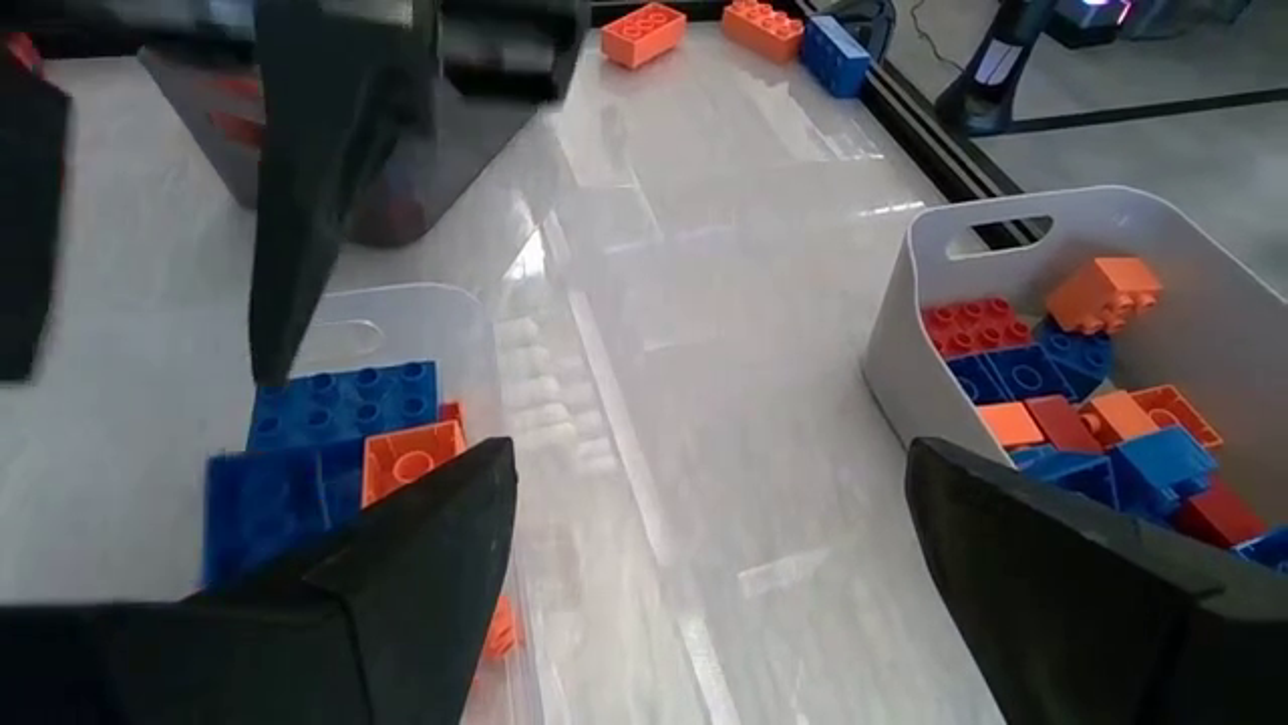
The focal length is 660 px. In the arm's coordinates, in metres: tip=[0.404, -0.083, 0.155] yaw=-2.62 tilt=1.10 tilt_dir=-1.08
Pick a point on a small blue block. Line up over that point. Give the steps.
Small blue block: pixel (1079, 353)
Spot straight below the gripper: (645, 720)
Gap right in the picture ≈ 0.205 m
Gap up in the picture ≈ 0.153 m
Picture right, in the arm's axes = (cos(yaw), sin(yaw)) = (cos(-2.62), sin(-2.62)) = (-0.867, -0.498)
Picture up, in the arm's axes = (-sin(yaw), cos(yaw)) = (0.498, -0.867)
Move = gap right × picture right + gap up × picture up = 0.205 × (-0.867, -0.498) + 0.153 × (0.498, -0.867) = (-0.102, -0.235) m
New position = tip + move = (0.404, -0.083) + (-0.102, -0.235) = (0.302, -0.318) m
Length of the move = √((-0.102)² + (-0.235)²) = 0.256 m
Lined up to begin with (within 0.02 m)? 0.256 ≥ 0.02, so no
